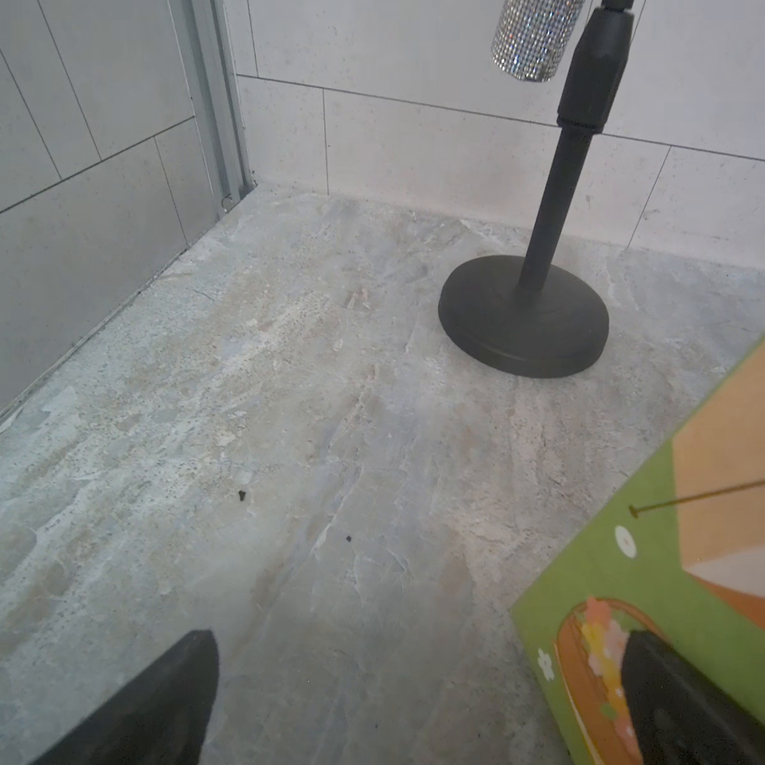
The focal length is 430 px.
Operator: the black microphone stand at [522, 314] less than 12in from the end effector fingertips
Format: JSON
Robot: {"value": true}
